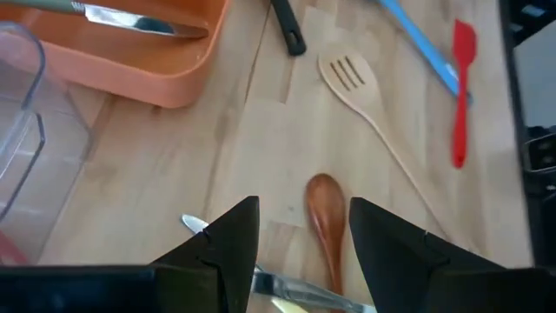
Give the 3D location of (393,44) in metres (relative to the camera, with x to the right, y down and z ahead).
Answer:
(0.155, -0.156, 0.381)

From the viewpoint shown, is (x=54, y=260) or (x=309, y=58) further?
(x=309, y=58)

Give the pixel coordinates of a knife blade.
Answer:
(197, 225)

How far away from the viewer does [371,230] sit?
8.6 cm

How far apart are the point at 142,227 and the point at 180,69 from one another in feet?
0.54

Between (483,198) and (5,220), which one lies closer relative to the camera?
(5,220)

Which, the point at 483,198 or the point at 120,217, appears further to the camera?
the point at 483,198

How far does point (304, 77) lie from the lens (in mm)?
331

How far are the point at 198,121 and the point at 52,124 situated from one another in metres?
0.13

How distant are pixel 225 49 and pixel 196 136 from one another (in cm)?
11.2

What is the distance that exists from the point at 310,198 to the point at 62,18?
31.2 cm

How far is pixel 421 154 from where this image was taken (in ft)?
1.10

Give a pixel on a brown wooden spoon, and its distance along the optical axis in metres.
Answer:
(327, 216), 0.274 metres

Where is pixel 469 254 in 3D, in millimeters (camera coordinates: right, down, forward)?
(43, 22, 64)

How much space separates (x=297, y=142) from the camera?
30.3 centimetres

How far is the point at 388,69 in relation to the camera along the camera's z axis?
365 millimetres

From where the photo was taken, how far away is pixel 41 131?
9.73 inches

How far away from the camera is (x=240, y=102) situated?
303mm

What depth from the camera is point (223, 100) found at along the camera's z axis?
29.9 cm
